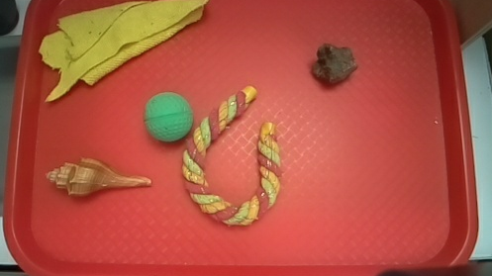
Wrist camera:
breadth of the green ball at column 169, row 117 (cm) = 3.7
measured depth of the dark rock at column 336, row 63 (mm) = 264
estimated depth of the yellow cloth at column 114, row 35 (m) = 0.280
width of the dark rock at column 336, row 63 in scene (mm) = 31
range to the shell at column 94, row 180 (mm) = 260
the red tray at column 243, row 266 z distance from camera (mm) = 270
